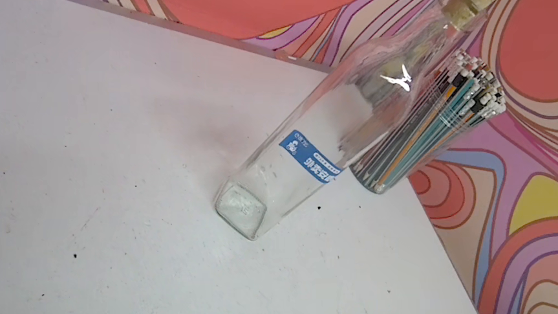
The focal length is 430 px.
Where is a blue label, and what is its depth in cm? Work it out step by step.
Position in the image: (299, 148)
Edge pixels: (287, 136), (335, 179)
Span in the image = sqrt((335 - 287)**2 + (179 - 136)**2) = 64 px
Real span ~ 4.9 cm
Depth = focal length * real span / span in the image = 430 * 4.9 / 64 = 32.9 cm
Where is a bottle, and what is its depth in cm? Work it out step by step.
Position in the image: (355, 107)
Edge pixels: (334, 69), (395, 127)
Span in the image = sqrt((395 - 334)**2 + (127 - 69)**2) = 84 px
Real span ~ 5.8 cm
Depth = focal length * real span / span in the image = 430 * 5.8 / 84 = 29.7 cm
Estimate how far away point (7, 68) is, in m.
0.35
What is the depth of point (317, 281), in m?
0.44
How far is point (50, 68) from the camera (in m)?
0.38
